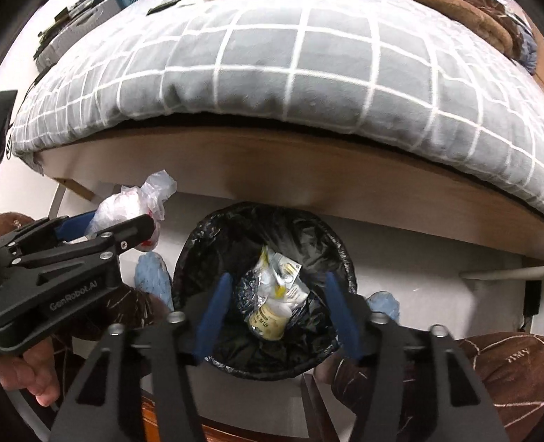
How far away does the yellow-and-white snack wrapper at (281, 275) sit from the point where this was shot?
The distance from the camera to the yellow-and-white snack wrapper at (281, 275) comes out to 48.8 cm.
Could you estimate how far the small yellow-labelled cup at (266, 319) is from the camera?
The z-distance from the camera to the small yellow-labelled cup at (266, 319) is 41.8 cm.
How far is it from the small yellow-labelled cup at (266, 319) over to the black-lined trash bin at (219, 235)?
In the real scene, the small yellow-labelled cup at (266, 319) and the black-lined trash bin at (219, 235) are separated by 20.5 cm, point to point.
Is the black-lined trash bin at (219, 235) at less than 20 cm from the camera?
nope
